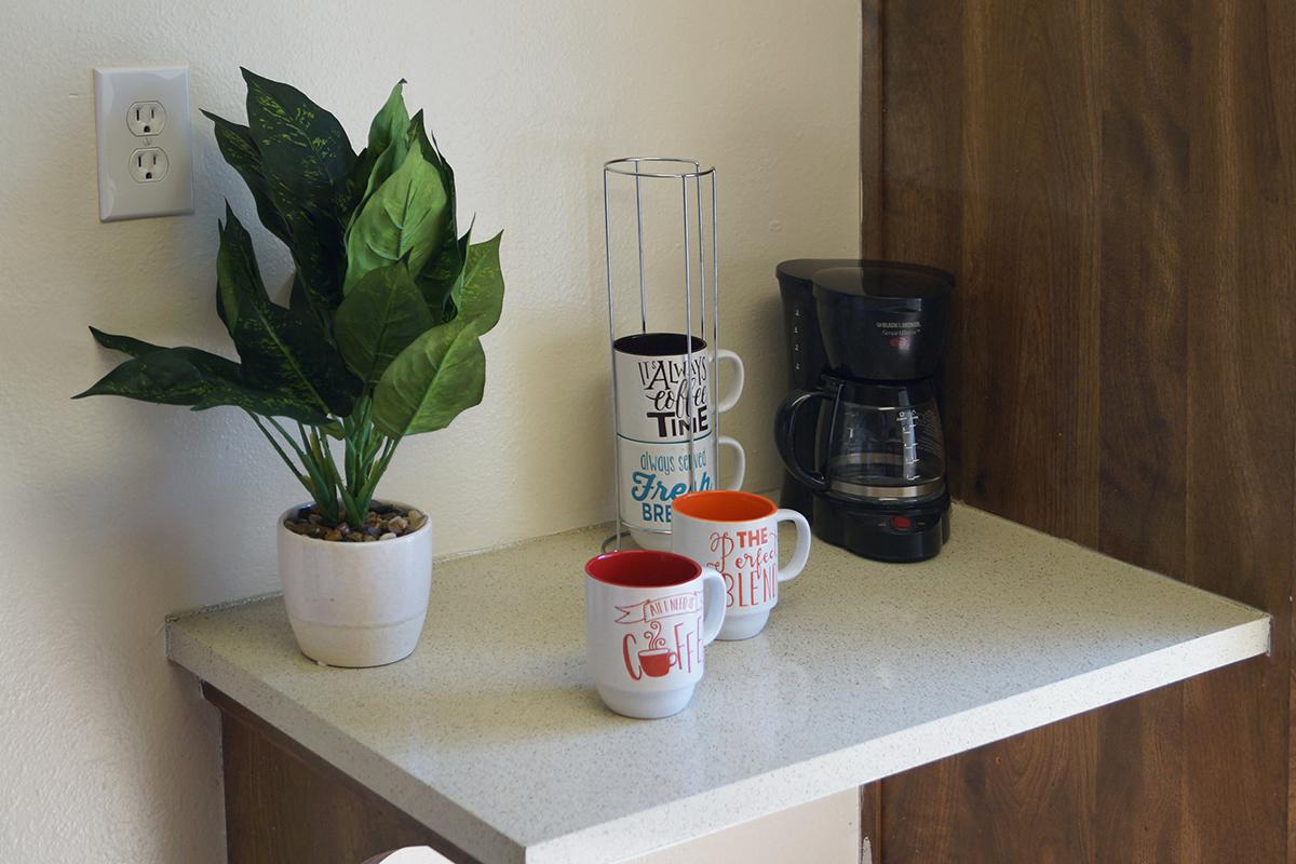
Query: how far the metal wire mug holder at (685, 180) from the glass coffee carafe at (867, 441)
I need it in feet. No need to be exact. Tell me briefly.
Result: It comes to 1 foot.
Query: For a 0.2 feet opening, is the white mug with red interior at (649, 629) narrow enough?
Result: No.
